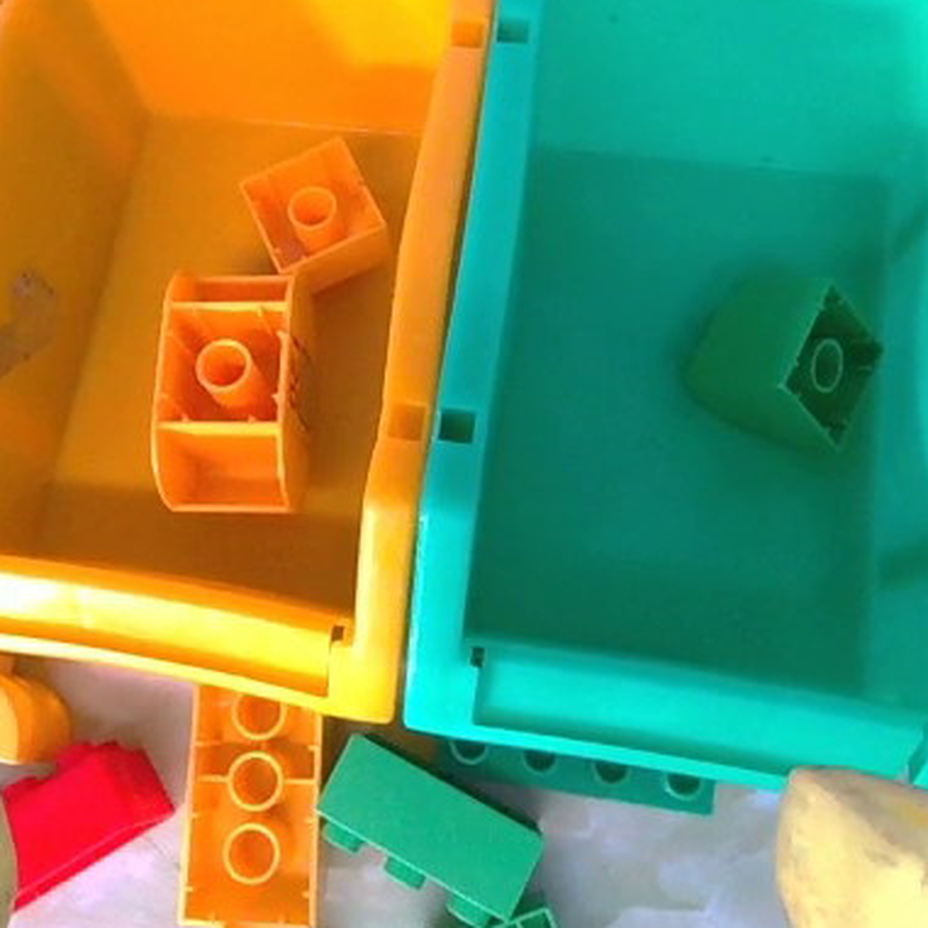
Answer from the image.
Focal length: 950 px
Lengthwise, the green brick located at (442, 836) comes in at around 4.8 centimeters.
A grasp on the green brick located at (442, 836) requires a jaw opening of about 2.4 centimeters.
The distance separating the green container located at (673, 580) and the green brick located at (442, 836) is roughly 8.8 centimeters.
